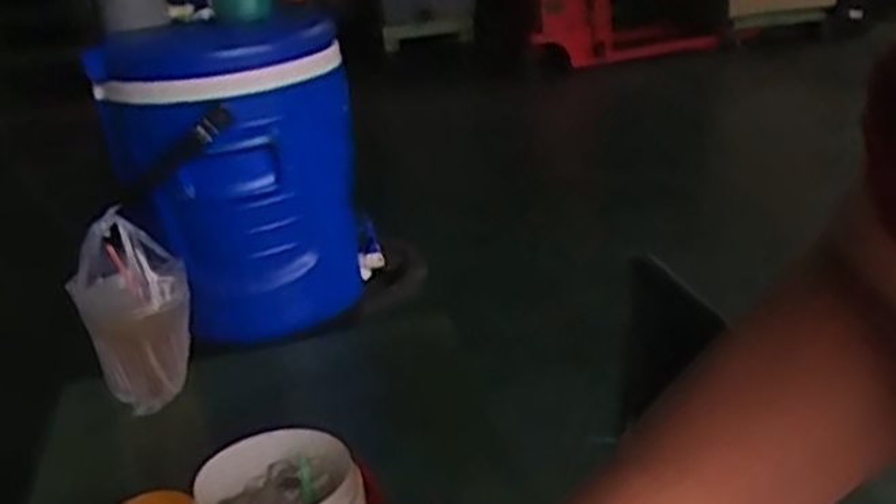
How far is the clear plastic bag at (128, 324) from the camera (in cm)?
103.1
